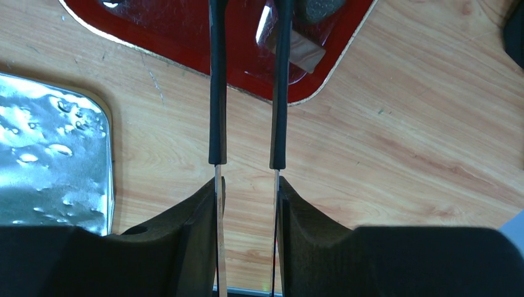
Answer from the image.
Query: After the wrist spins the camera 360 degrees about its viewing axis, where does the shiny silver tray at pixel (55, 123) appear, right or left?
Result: left
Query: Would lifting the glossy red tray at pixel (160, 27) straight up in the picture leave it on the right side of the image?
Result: no
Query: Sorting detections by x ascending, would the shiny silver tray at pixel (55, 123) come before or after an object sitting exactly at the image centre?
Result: before
